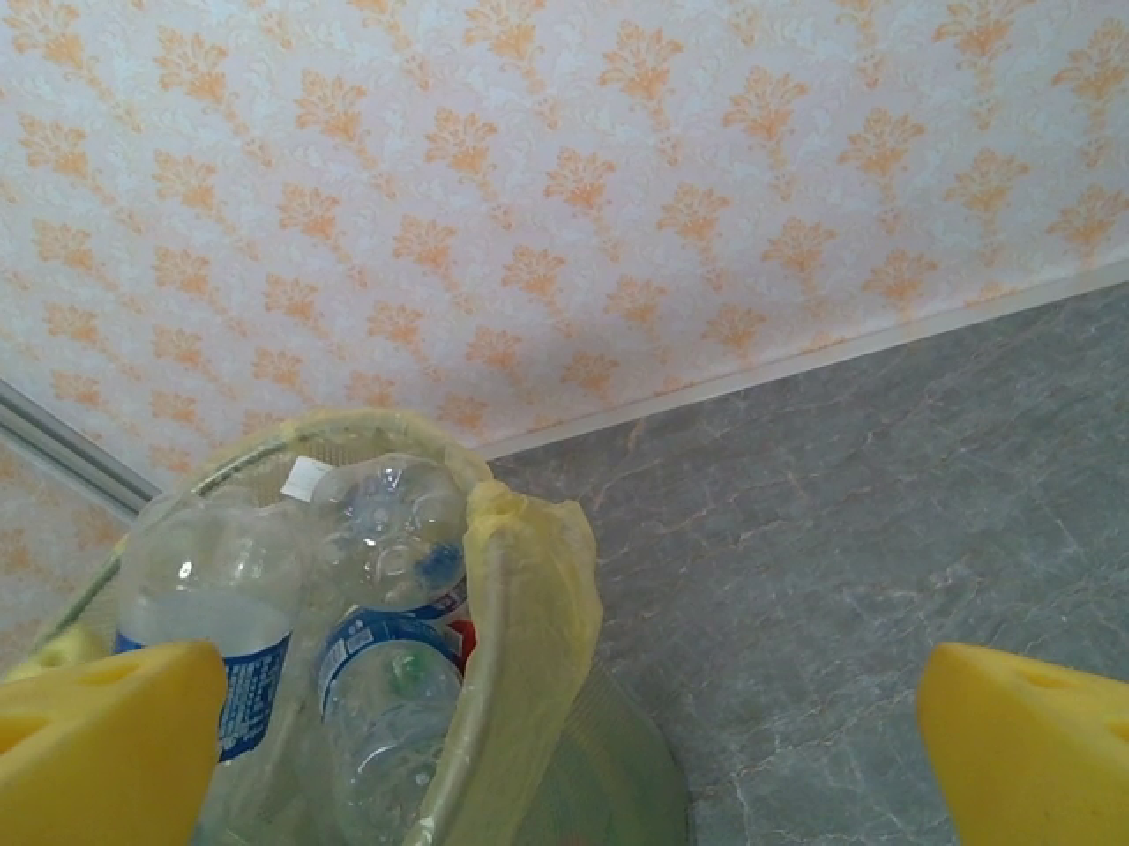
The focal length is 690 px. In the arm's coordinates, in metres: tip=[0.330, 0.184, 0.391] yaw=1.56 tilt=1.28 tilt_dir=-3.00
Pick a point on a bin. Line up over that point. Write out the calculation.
Bin: pixel (609, 788)
Where the gripper would land: below the image
Offset right in the image: about -0.094 m
Offset up in the image: about 0.059 m
Image right, in the arm's axes = (cos(yaw), sin(yaw)) = (cos(1.56), sin(1.56)) = (0.011, 1.000)
Image up, in the arm's axes = (-sin(yaw), cos(yaw)) = (-1.000, 0.011)
Move = offset right * image right + offset up * image up = -0.094 * (0.011, 1.000) + 0.059 * (-1.000, 0.011) = (-0.060, -0.093) m
Goal = tip + move = (0.330, 0.184) + (-0.060, -0.093) = (0.270, 0.091) m
Length of the move = sqrt((-0.060)^2 + (-0.093)^2) = 0.111 m
Lined up to begin with (within 0.02 m)? 0.111 >= 0.02, so no
